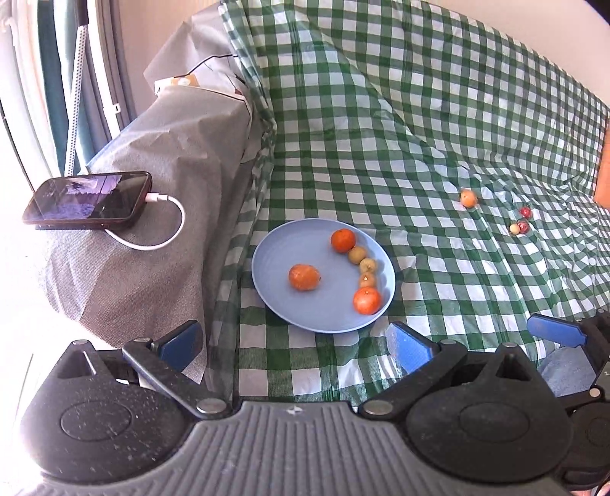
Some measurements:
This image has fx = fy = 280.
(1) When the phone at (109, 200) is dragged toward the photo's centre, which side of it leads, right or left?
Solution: right
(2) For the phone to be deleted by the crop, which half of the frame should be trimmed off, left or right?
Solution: left
